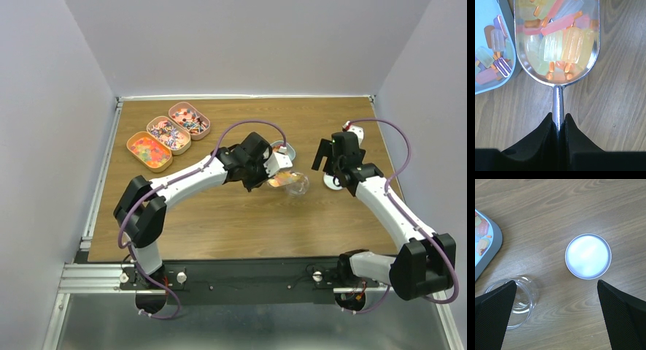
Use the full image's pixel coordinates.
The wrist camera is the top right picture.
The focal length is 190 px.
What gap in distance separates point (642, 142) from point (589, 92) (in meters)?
0.104

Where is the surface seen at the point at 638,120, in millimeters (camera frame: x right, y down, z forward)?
(107, 48, 246)

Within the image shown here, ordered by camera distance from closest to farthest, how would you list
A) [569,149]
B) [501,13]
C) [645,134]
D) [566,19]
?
[569,149] < [566,19] < [501,13] < [645,134]

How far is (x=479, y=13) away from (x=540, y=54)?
157 mm

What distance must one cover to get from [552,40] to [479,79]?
159mm

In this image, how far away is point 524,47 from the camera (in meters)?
0.126

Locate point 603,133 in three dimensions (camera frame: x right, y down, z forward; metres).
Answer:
(0.061, 0.068, 0.255)

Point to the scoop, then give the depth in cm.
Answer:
(558, 101), 12.4 cm

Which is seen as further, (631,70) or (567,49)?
(631,70)

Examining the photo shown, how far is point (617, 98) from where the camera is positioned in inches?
9.59

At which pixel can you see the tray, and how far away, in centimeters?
(476, 13), 23.7 centimeters

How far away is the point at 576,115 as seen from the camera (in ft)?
0.833

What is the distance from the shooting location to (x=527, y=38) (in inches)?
4.95

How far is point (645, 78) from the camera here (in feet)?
0.771

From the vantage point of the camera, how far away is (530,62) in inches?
4.96

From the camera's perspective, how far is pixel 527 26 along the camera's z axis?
0.125 m

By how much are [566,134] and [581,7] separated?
0.264 feet

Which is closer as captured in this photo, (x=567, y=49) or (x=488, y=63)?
(x=567, y=49)

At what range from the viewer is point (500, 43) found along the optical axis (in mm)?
233
